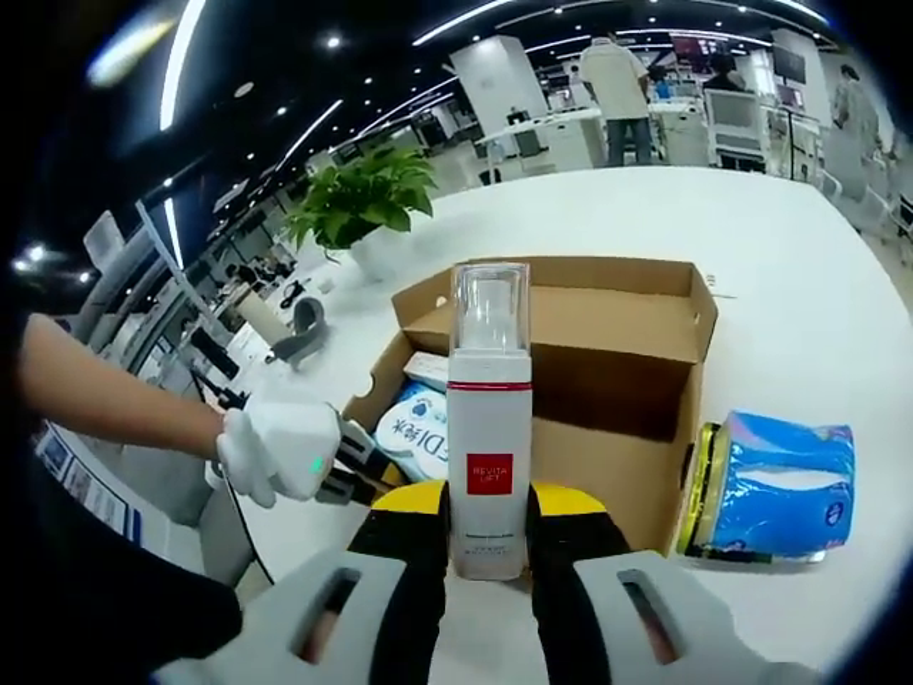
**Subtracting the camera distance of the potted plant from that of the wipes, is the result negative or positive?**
negative

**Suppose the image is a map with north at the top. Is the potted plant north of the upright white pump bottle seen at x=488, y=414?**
yes

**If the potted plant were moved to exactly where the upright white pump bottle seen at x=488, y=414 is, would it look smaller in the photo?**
no

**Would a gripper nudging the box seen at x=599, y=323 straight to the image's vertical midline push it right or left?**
left

